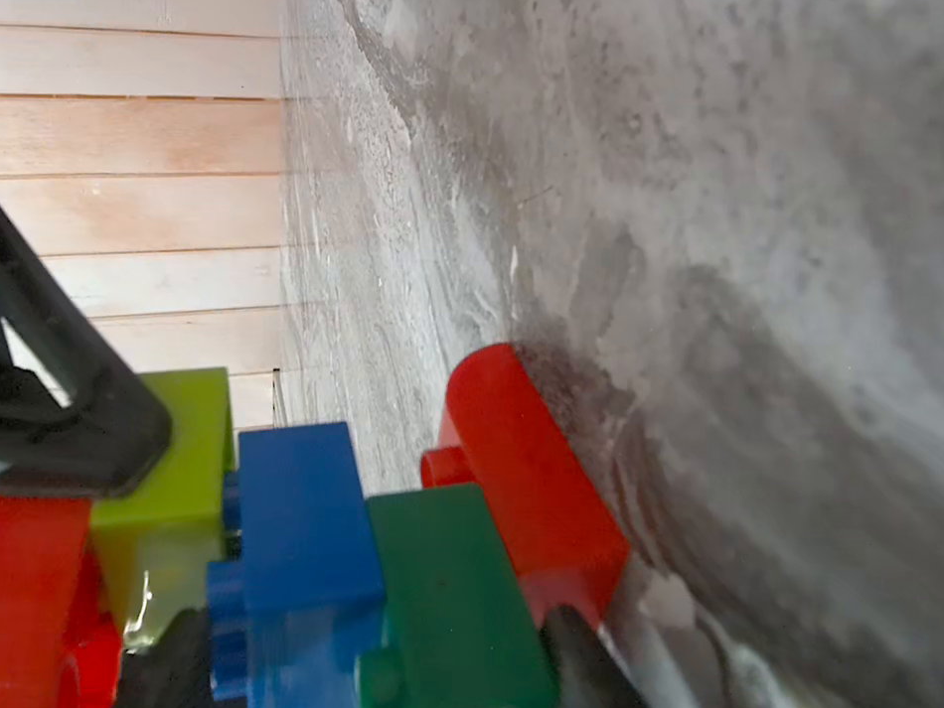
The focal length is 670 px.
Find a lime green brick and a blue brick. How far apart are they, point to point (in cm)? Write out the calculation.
Lime green brick: at (152, 530), depth ≈ 9.8 cm
Blue brick: at (297, 596), depth ≈ 8.8 cm
Difference across the image ≈ 2.3 cm
Depth difference = 9.8 - 8.8 = 1.0 cm
Distance = √(difference across the image² + depth difference²) = √(2.3² + 1.0²) = 2.5 cm
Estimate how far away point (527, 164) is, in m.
0.126
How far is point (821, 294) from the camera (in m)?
0.066
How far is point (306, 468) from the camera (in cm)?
10.8
